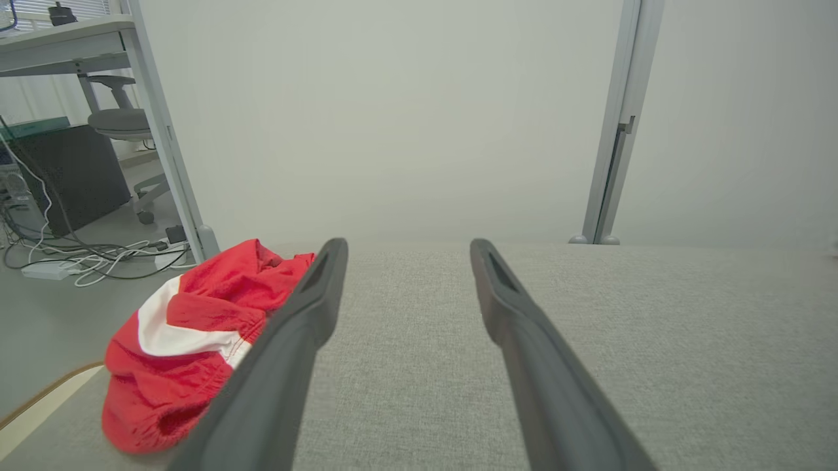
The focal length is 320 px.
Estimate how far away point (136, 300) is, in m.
0.97
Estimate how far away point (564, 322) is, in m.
0.29
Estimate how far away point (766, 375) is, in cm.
22.6
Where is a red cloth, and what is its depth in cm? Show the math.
Position in the image: (179, 347)
Endpoints: (110, 440), (256, 240)
Size in pixels = √((256 - 110)² + (440 - 240)²) = 248 px
Actual size ≈ 20.8 cm
Distance from the camera = focal length × actual size / size in pixels = 320 × 20.8 / 248 = 26.8 cm
